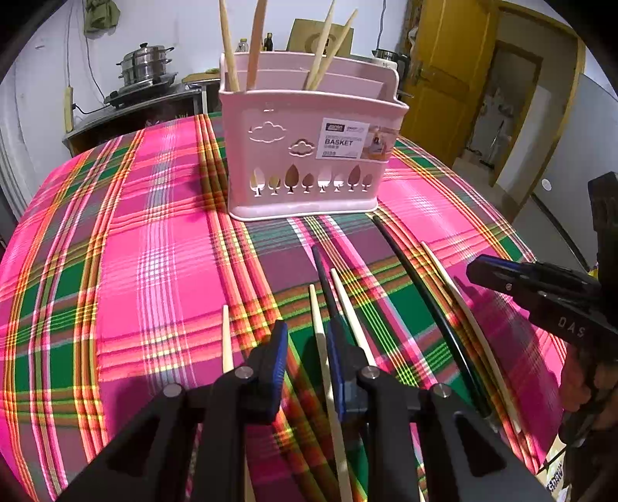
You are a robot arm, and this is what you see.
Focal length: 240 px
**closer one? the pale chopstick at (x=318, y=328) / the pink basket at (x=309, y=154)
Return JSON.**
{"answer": "pale chopstick"}

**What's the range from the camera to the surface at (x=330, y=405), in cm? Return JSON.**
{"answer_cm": 11.6}

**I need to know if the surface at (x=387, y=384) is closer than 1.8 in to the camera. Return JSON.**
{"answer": false}

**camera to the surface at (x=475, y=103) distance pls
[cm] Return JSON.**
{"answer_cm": 121.6}

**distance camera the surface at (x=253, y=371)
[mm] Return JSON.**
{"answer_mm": 79}

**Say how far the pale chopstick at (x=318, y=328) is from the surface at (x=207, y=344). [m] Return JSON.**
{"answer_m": 0.069}

